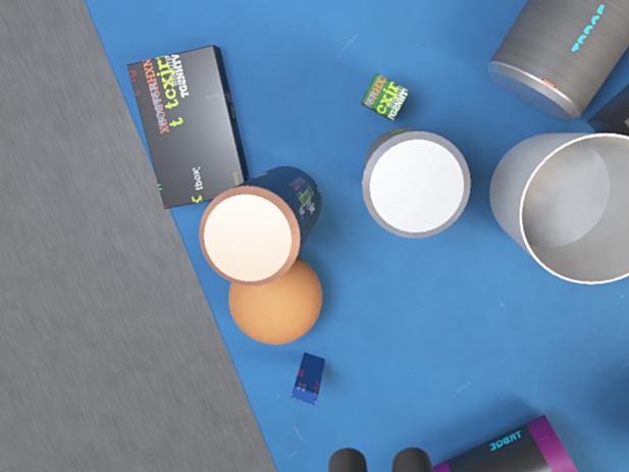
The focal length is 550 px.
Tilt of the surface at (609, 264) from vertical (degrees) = 1 degree
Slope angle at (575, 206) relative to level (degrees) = 0 degrees
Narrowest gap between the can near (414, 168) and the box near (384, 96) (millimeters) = 6 millimeters
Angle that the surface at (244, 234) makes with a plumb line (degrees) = 90 degrees
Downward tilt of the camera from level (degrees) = 77 degrees
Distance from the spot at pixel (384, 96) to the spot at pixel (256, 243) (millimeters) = 127 millimeters
